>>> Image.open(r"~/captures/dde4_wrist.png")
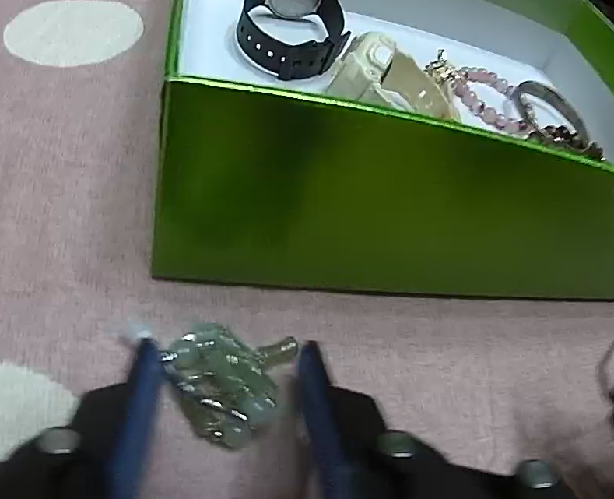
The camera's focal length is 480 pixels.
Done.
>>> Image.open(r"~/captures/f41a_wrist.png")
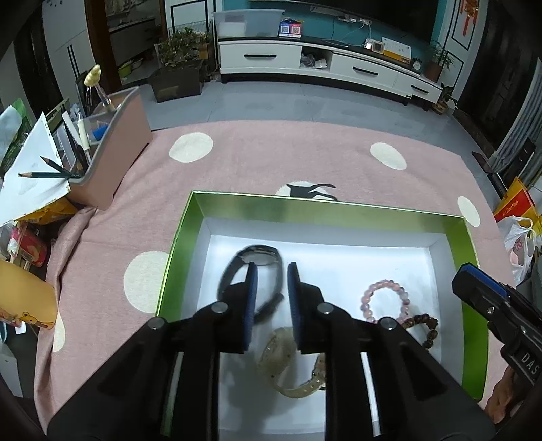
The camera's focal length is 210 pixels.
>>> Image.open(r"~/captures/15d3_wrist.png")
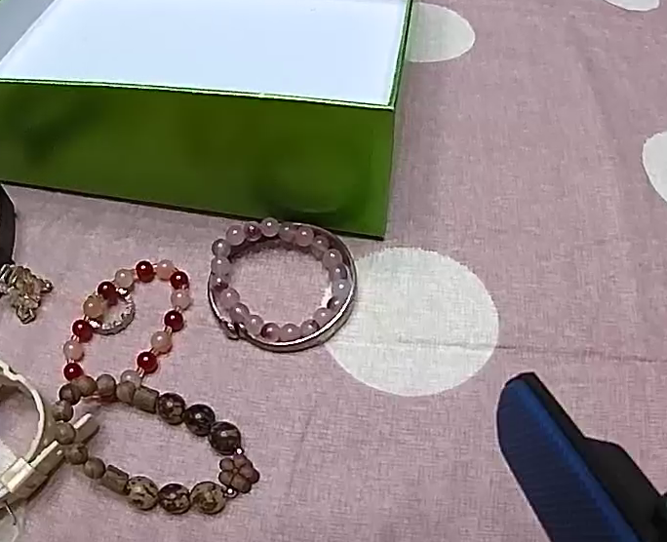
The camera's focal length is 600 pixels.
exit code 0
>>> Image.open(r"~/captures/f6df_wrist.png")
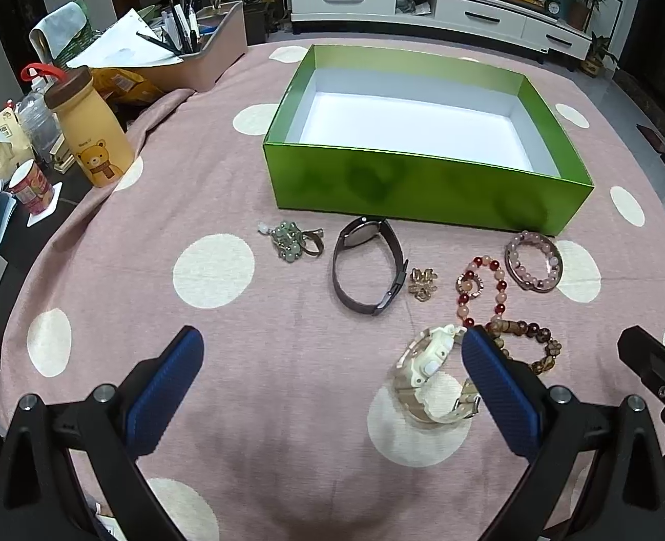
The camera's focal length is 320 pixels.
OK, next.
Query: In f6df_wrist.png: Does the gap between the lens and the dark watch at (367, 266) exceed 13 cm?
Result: yep
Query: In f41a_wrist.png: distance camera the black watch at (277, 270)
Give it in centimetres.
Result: I'd say 19.4 cm.
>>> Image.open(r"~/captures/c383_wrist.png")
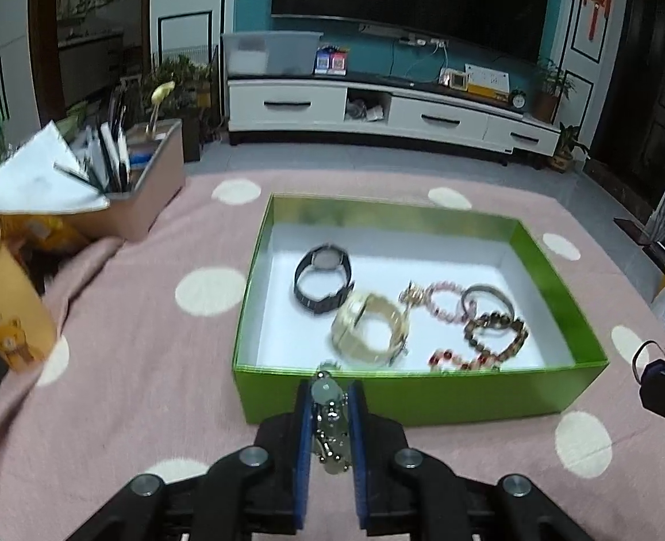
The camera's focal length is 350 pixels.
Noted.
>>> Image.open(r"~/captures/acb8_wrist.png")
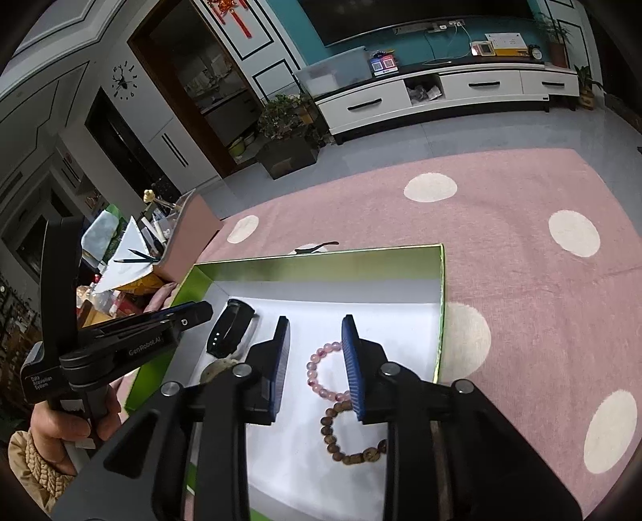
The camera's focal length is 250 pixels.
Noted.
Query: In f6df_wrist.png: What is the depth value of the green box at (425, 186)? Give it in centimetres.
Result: Its depth is about 22.6 cm.
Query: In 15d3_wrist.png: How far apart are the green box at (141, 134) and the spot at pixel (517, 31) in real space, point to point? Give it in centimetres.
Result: roughly 25.6 cm
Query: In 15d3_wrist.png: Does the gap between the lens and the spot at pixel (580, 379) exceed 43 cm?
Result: nope
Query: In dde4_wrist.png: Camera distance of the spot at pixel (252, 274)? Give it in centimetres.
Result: Estimated at 14.2 cm.
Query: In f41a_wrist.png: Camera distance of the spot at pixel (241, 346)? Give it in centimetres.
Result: 6.3 cm or so.
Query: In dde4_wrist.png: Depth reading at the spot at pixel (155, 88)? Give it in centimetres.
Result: 19.0 cm or so.
